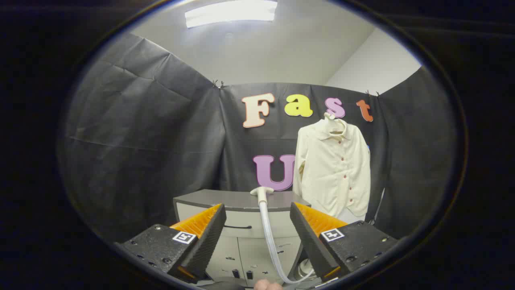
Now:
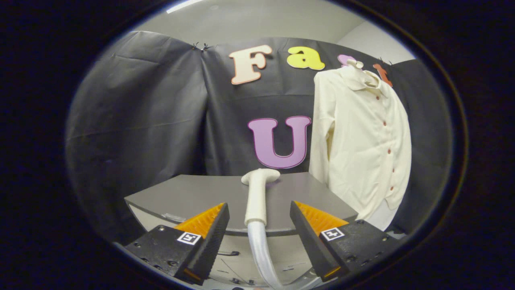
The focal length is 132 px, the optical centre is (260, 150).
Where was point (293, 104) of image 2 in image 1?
[286, 146]
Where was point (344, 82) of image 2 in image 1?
[315, 134]
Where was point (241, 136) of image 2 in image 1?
[247, 167]
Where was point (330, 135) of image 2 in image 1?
[302, 169]
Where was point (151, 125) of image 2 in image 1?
[185, 152]
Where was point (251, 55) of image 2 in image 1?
[258, 103]
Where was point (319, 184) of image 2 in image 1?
[297, 196]
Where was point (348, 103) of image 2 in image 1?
[316, 149]
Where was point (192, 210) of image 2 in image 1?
[226, 204]
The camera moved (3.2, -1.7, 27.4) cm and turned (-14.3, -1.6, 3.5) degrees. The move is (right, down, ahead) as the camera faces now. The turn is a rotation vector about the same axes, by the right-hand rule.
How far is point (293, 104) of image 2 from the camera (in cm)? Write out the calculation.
In image 1: (286, 146)
Lens distortion: too large to triangulate
Depth ~ 60.4 cm
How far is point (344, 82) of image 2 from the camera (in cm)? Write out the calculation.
In image 1: (315, 134)
Lens distortion: too large to triangulate
Depth ~ 28.5 cm
